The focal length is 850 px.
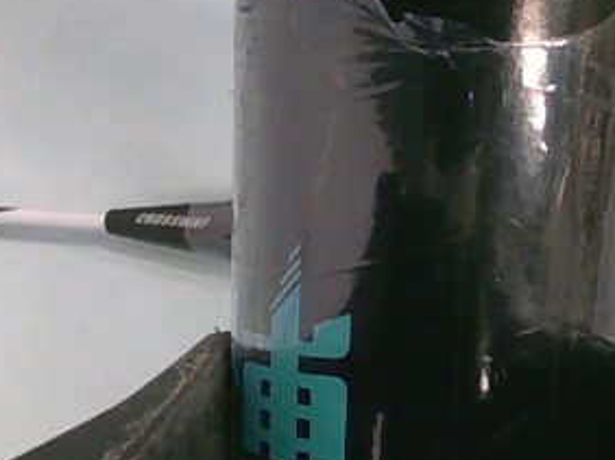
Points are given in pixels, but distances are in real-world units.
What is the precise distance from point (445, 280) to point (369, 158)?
0.060ft

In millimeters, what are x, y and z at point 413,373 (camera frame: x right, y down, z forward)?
(14, 19, 109)

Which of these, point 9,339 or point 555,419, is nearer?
point 555,419

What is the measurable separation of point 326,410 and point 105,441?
0.028m

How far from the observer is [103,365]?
0.314 metres

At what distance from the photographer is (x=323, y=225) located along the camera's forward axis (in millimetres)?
112

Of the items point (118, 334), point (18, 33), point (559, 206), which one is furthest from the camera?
point (18, 33)

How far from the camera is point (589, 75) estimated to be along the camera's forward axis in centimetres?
10.5

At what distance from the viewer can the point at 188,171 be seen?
0.329 meters

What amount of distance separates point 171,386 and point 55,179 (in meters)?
0.232

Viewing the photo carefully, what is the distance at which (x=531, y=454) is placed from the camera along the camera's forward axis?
0.362ft

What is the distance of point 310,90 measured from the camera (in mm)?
112

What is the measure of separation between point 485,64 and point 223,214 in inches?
8.00

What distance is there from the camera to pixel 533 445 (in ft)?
0.362

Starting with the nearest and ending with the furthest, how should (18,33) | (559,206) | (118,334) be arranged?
(559,206), (118,334), (18,33)

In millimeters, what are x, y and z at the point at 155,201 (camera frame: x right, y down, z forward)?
(-54, -10, 328)

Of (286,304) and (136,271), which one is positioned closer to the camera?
(286,304)

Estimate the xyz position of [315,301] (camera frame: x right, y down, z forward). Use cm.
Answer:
(0.1, 1.0, 11.4)

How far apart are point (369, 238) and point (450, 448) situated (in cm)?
2.9

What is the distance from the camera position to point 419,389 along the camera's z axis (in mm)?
109

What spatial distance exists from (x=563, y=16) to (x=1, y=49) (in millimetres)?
300

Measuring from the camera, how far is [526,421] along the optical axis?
4.31 inches
